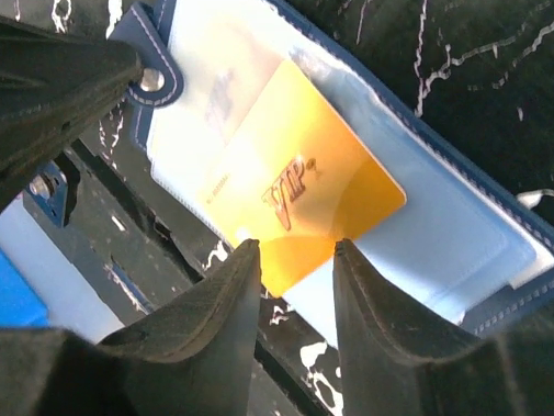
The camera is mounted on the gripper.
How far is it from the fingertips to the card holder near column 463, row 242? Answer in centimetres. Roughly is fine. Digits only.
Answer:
6
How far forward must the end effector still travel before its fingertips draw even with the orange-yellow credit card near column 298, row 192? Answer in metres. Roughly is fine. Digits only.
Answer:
0.02
